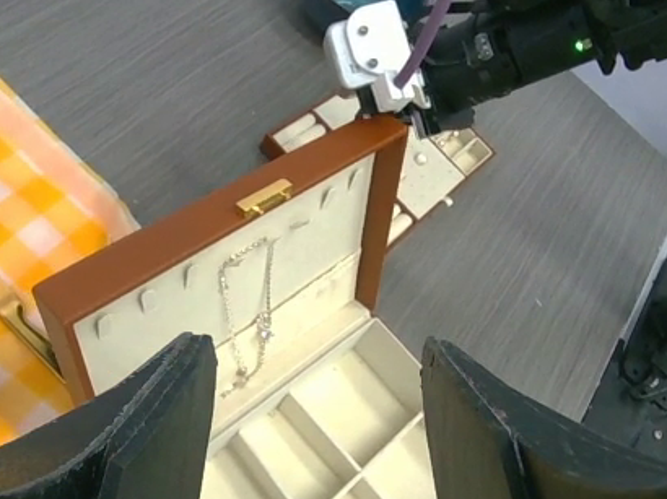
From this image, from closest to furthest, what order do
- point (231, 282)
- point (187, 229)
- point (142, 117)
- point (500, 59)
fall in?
1. point (187, 229)
2. point (231, 282)
3. point (500, 59)
4. point (142, 117)

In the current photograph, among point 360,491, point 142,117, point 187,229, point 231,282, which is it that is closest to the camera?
point 187,229

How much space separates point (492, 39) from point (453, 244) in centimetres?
26.9

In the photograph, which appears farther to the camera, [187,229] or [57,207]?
[57,207]

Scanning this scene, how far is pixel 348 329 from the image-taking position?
492 millimetres

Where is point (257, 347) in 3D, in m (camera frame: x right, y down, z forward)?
(-0.051, 0.065, 0.426)

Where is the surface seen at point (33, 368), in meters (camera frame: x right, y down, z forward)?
(-0.209, 0.083, 0.440)

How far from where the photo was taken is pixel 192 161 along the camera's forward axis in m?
0.571

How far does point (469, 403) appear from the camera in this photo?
0.101m

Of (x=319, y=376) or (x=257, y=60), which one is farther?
(x=257, y=60)

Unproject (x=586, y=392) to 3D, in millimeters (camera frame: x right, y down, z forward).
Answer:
(251, 142, 628)

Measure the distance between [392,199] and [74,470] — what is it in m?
0.377

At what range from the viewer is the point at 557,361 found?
2.071 ft

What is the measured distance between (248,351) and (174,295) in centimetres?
10.4

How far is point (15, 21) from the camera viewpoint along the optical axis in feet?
1.848

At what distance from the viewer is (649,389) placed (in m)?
0.651

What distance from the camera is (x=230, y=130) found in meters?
0.601

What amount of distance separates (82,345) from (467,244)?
1.454 feet

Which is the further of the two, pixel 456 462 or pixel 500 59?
pixel 500 59

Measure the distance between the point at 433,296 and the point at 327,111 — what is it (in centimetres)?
20.7

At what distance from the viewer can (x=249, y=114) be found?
2.030 feet

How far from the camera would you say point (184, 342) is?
0.135 metres

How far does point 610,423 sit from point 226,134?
465 mm
